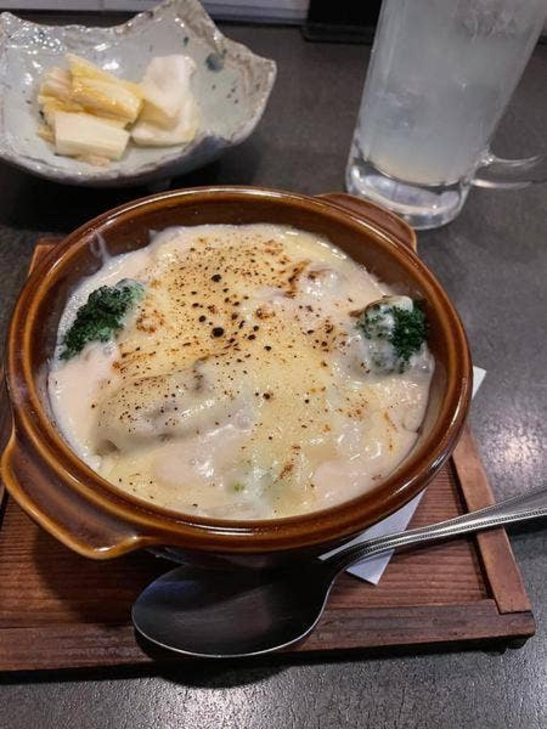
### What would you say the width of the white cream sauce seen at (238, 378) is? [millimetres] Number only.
131

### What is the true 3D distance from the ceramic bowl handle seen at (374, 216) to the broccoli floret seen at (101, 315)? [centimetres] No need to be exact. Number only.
12

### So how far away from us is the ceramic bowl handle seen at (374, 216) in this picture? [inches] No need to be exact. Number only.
17

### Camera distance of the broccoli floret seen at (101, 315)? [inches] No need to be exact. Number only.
15

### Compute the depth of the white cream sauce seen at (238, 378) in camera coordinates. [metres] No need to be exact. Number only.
0.36

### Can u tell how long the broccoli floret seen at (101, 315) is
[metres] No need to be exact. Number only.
0.04

